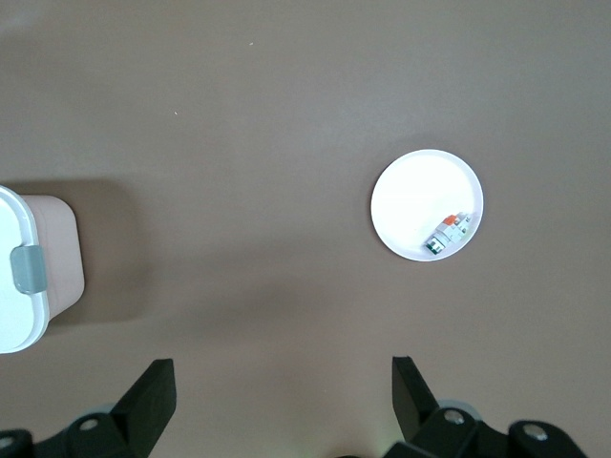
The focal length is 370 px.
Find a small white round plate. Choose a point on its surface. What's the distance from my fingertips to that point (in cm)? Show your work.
Where the fingertips would meet: at (283, 364), depth ≈ 16.4 cm
Small white round plate: at (430, 185), depth ≈ 61.6 cm
Ahead = object depth - fingertip depth = 61.6 - 16.4 = 45.2 cm
Right of the fingertips ≈ 21.5 cm
Down from the fingertips ≈ -13.5 cm
Straight-line distance = √(ahead² + right² + down²) = √(45.2² + 21.5² + (-13.5)²) = 51.8 cm
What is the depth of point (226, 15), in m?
0.586
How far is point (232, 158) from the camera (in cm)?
61.8
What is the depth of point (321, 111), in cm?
60.5
